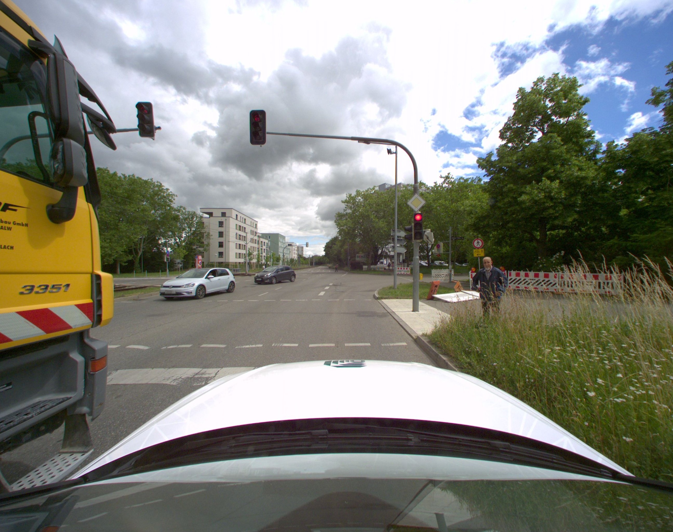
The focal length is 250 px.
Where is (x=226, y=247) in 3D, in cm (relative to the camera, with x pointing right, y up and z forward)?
(-3257, 464, 7145)

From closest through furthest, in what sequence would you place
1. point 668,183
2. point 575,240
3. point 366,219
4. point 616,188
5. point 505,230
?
point 668,183 < point 616,188 < point 575,240 < point 505,230 < point 366,219

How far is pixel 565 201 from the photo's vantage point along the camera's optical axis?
1497cm

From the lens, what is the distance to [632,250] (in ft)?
41.5

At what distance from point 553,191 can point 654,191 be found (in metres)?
3.46

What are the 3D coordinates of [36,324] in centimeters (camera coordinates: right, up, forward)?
(-167, -33, 138)

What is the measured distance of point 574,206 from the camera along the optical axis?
1291 cm

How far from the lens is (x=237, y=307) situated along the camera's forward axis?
943 centimetres

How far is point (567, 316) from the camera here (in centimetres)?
353

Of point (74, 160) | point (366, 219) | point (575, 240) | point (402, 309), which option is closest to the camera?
point (74, 160)

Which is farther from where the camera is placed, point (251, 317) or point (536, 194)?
point (536, 194)

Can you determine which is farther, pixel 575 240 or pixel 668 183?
pixel 575 240

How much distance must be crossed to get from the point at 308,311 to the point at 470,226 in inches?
516

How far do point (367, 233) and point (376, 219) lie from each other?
186 inches

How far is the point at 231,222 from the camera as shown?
2882 inches

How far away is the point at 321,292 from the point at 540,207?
38.7ft

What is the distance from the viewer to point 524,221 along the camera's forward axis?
1375 centimetres

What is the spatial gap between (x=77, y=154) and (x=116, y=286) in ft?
2.89

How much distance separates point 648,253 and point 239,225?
82413 millimetres

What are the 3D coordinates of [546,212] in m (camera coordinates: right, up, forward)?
(9.93, 2.46, 12.20)

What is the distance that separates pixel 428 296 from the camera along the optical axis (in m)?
10.6

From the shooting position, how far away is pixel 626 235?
12223 millimetres
